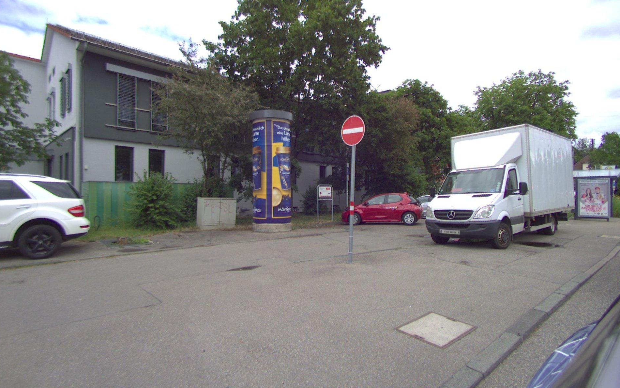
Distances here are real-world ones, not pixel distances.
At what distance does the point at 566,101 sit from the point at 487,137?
43.5 metres

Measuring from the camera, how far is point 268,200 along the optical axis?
37.3 feet

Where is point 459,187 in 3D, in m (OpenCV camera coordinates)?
(4.47, -0.18, 9.75)

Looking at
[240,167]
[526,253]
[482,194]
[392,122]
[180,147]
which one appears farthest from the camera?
[392,122]

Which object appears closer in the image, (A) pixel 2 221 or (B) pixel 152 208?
(A) pixel 2 221

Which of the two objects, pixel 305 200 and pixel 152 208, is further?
pixel 305 200

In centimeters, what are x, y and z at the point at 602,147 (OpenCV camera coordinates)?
(6422, -979, 7193)

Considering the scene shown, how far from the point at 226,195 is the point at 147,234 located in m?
4.78

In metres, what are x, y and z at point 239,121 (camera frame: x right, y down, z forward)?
(-2.71, -2.66, 12.34)

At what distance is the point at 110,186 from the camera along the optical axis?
1238 cm

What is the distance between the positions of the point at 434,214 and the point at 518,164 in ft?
9.58

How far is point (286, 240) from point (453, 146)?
21.2 feet

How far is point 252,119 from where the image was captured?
11.8 m

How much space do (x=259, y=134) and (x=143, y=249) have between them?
17.1 ft

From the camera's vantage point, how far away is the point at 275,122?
11374mm

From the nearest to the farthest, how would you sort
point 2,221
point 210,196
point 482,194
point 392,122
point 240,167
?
point 2,221
point 482,194
point 210,196
point 240,167
point 392,122

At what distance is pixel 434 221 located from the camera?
9.12 m

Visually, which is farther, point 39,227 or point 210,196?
point 210,196

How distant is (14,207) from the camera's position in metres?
6.68

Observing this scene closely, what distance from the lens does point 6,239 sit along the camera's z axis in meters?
6.61

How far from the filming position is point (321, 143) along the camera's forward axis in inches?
619

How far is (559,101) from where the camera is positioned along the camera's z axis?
4248cm

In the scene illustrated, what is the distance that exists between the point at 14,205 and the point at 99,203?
5.71 m
